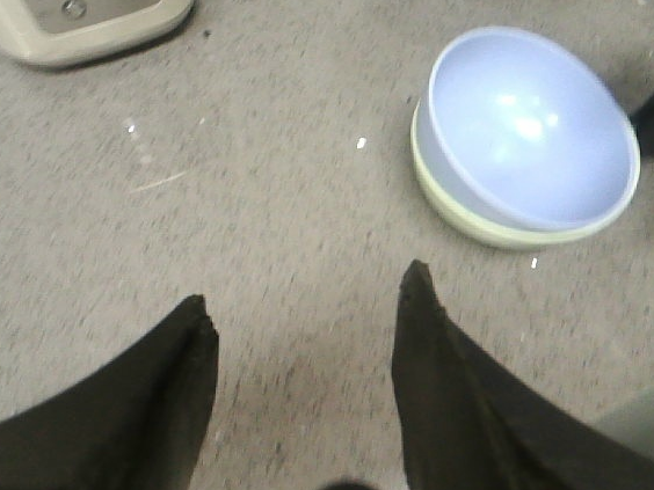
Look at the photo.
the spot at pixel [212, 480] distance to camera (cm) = 31
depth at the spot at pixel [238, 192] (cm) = 38
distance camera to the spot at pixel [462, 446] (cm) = 9
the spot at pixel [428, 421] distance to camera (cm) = 11
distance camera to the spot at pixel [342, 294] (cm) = 35
